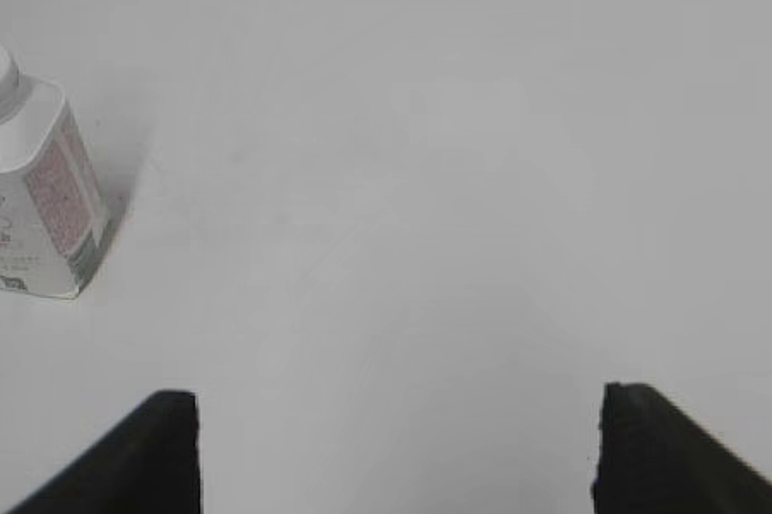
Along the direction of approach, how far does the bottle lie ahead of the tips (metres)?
0.246 meters

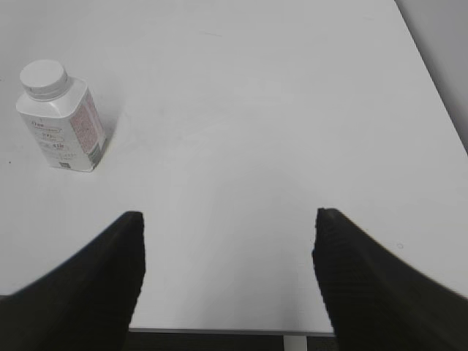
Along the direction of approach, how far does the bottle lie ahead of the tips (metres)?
0.247 meters

